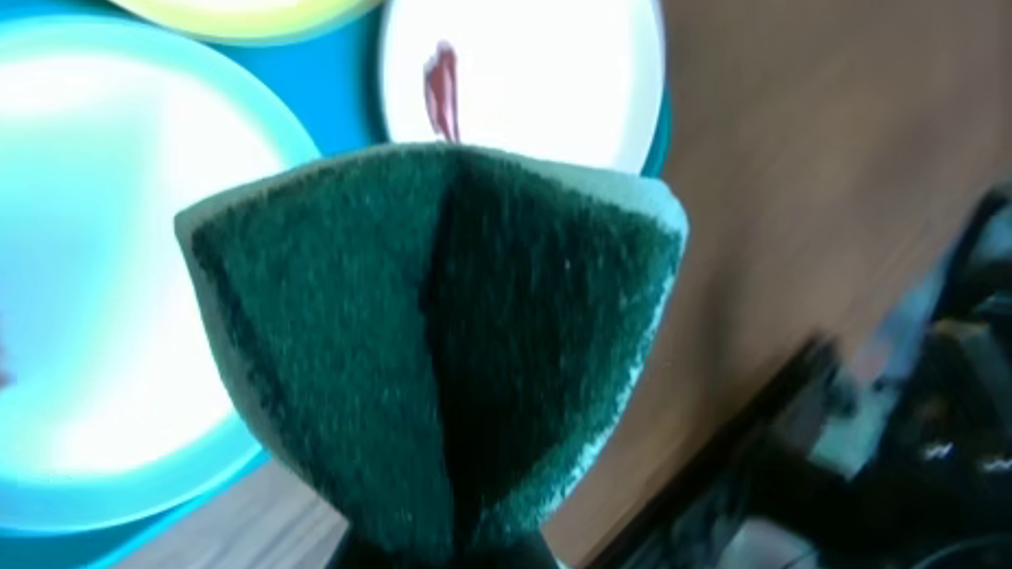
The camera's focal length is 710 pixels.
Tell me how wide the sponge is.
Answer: 5 centimetres
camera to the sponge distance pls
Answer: 7 centimetres
